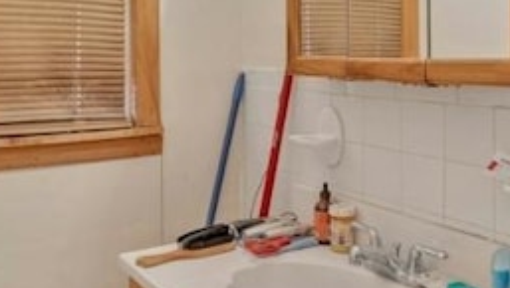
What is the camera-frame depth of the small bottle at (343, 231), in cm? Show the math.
Opposite edges: (343, 204), (343, 253)
True size parallel to the image plane ≈ 11.7 cm
Size in pixels = 253 - 204 = 49 px
Focal length ≈ 580 px
Distance = focal length * true size / size in pixels = 580 * 11.7 / 49 = 138.5 cm
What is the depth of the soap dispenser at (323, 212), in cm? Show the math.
Opposite edges: (323, 182), (321, 243)
True size parallel to the image plane ≈ 15.3 cm
Size in pixels = sqrt((323 - 321)^2 + (243 - 182)^2) = 61 px
Distance = focal length * true size / size in pixels = 580 * 15.3 / 61 = 145.5 cm
